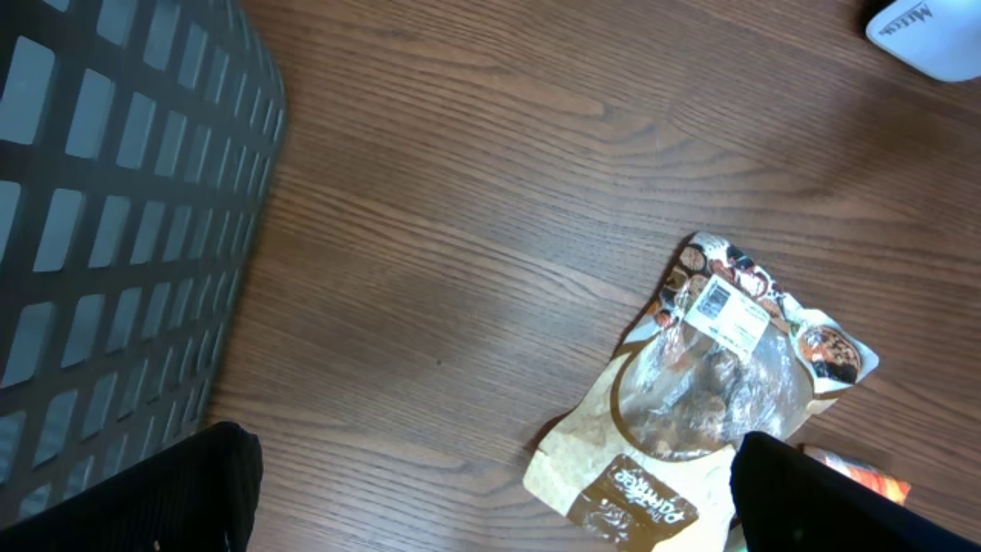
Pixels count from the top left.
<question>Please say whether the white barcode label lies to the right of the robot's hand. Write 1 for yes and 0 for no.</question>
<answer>1</answer>
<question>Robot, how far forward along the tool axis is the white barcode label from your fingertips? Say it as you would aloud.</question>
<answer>two hundred twenty-eight millimetres</answer>
